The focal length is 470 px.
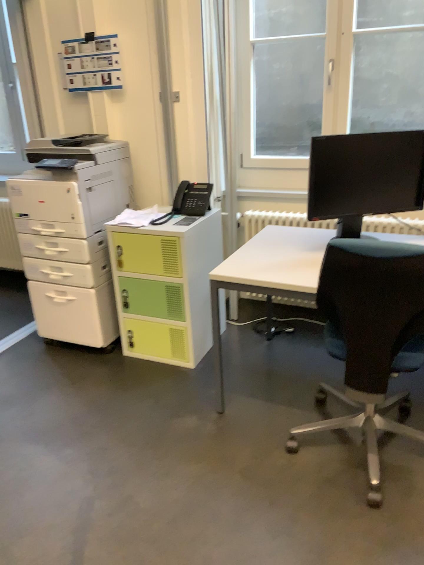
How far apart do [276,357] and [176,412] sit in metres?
0.72

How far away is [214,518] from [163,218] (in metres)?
1.54

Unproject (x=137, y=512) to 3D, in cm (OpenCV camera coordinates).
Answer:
(-28, 88, 176)

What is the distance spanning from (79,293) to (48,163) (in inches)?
29.2

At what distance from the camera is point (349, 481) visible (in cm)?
184

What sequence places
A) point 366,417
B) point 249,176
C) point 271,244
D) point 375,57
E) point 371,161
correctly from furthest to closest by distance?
point 375,57
point 249,176
point 271,244
point 371,161
point 366,417

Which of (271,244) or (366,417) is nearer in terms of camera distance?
(366,417)

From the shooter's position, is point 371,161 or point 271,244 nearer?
point 371,161

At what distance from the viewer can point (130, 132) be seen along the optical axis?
292 cm

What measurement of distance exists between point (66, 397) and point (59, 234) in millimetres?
884

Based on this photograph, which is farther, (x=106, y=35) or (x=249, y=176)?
(x=249, y=176)

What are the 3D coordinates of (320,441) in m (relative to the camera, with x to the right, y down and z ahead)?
(0.47, 0.72, 2.05)

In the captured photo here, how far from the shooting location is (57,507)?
179cm

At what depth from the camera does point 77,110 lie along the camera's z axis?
3.07 metres

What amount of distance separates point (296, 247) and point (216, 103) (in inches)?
48.5

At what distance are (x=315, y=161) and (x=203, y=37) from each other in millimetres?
1253

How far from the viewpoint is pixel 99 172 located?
259cm

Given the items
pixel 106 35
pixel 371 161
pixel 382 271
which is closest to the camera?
pixel 382 271

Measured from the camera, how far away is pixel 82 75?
2.89m

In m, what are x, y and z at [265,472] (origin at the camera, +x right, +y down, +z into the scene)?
(0.22, 0.80, 1.91)

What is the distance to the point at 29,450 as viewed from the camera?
6.88 ft

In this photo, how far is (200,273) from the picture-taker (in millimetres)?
2666

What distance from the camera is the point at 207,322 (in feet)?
9.18
